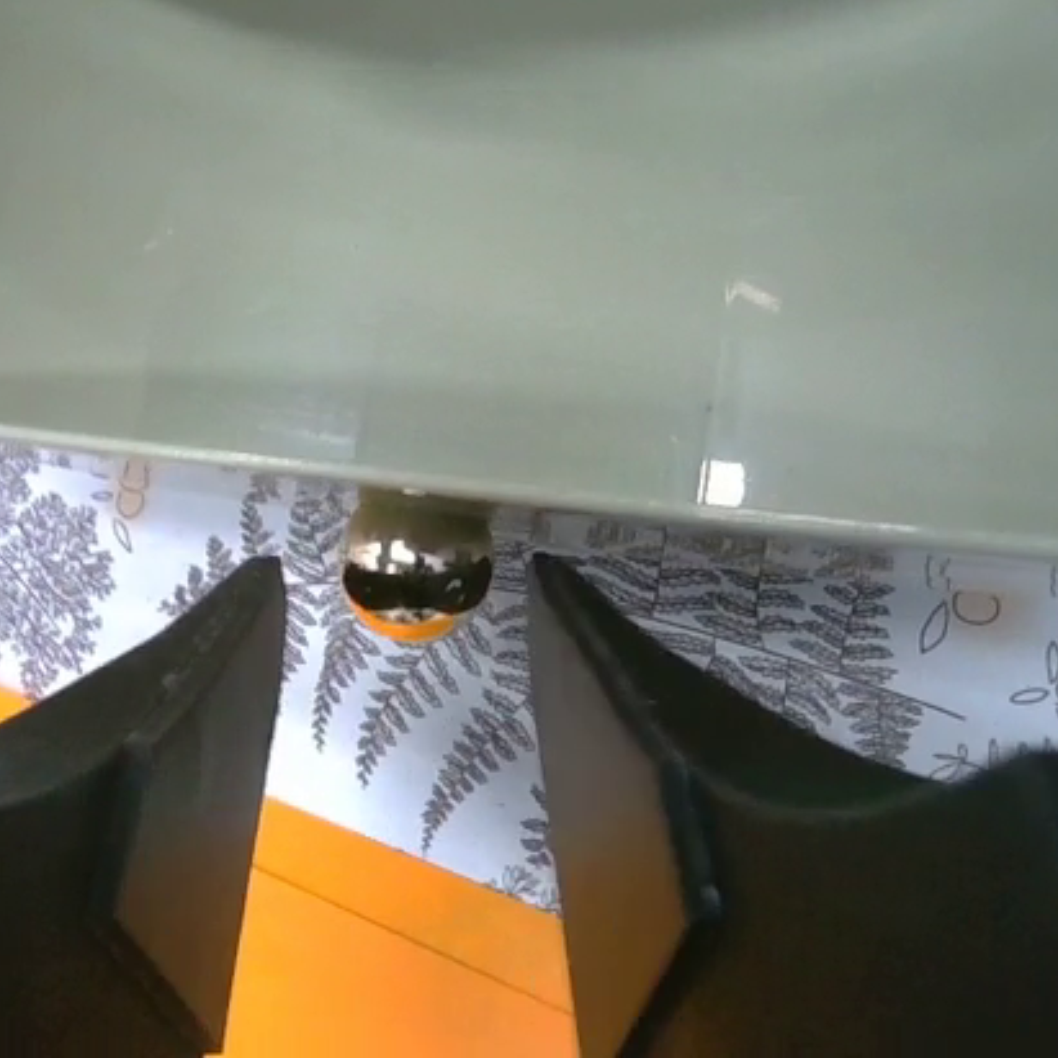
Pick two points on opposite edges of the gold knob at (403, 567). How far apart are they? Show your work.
Physical size ≈ 2.0 cm
Edge pixels: (346, 563), (490, 574)
Apparent size = sqrt((490 - 346)^2 + (574 - 563)^2) = 144 px
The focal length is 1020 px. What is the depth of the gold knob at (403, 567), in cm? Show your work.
Distance from the camera = focal length * physical size / apparent size = 1020 * 2.0 / 144 = 14.2 cm
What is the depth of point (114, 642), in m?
0.239
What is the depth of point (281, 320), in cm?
19.8
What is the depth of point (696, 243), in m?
0.179
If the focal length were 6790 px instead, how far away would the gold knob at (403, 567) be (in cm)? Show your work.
Distance from the camera = focal length * physical size / apparent size = 6790 * 2.0 / 144 = 94.3 cm
